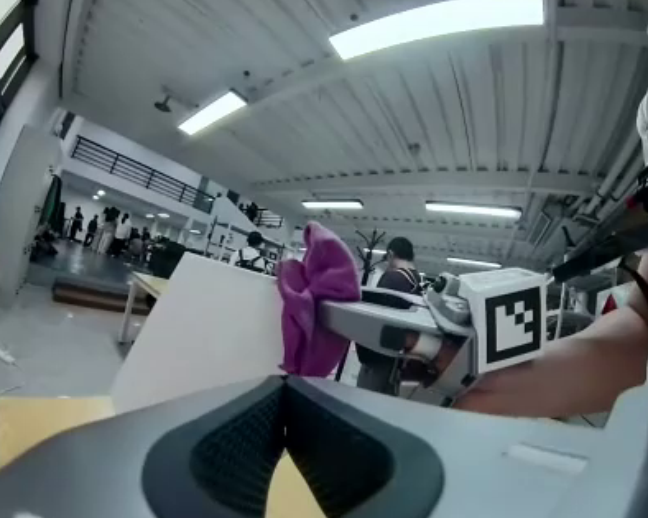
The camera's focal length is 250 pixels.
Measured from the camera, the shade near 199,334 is 19.4 centimetres away.
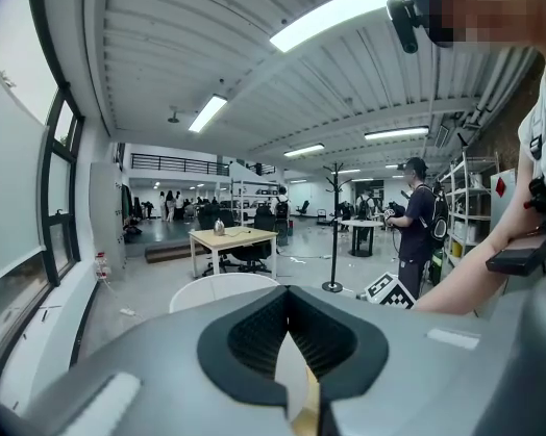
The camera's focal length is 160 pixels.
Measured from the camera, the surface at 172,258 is 309.4 centimetres away.
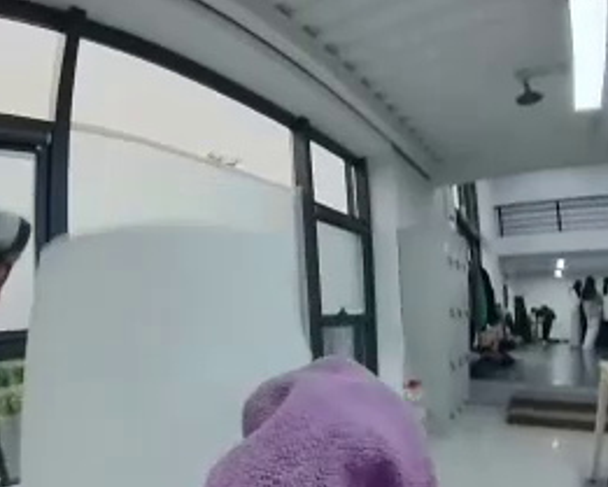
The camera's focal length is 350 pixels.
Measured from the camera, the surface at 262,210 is 239.0 centimetres away.
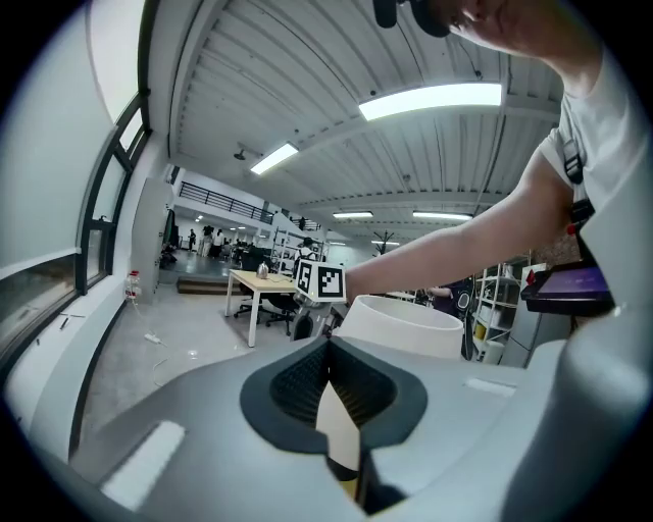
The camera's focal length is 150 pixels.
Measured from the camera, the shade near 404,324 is 12.8 centimetres away.
